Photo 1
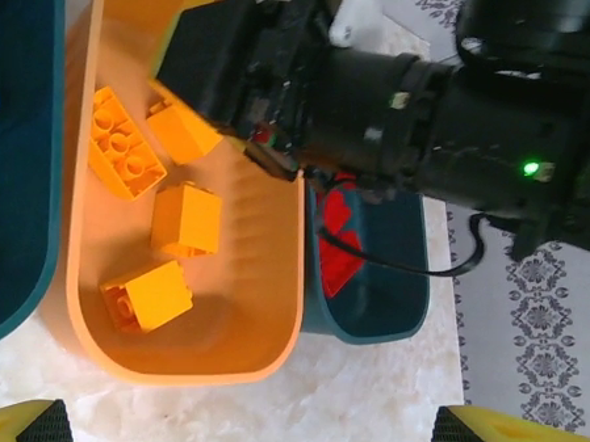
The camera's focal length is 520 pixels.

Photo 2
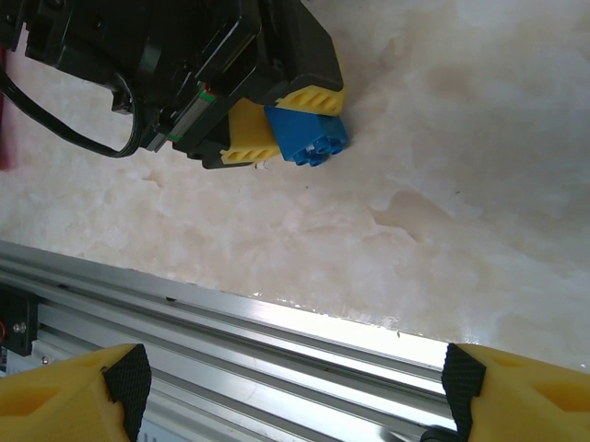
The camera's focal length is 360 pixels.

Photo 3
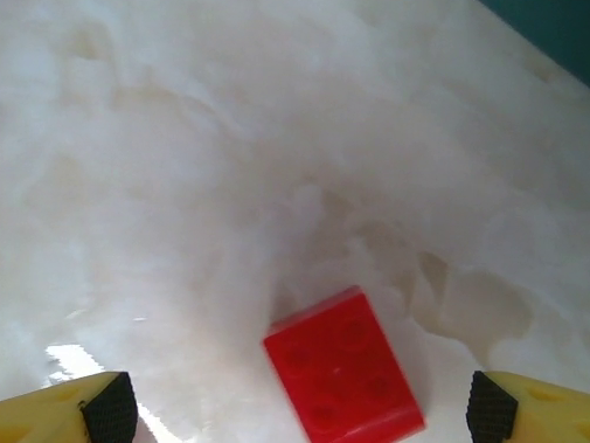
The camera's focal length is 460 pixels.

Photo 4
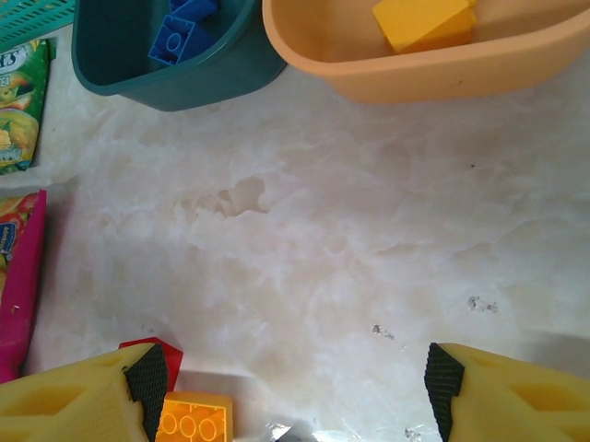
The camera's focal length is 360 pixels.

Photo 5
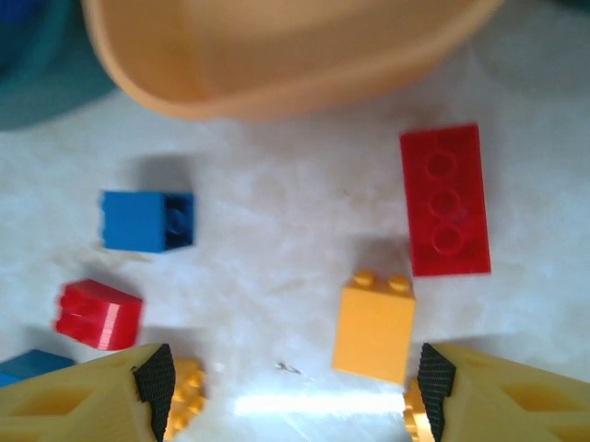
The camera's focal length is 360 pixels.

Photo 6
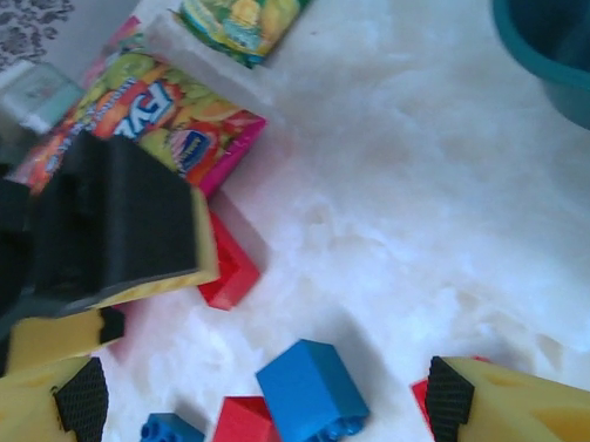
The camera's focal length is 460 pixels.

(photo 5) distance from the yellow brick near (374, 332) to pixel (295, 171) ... 3.6 in
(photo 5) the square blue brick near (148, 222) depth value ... 7.3 in
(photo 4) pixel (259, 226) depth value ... 9.8 in
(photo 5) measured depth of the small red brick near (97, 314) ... 8.5 in
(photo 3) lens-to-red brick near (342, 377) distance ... 4.9 in
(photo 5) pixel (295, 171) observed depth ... 7.7 in
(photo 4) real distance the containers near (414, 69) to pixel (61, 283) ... 13.8 in
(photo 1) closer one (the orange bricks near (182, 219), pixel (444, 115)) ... Pixel (444, 115)
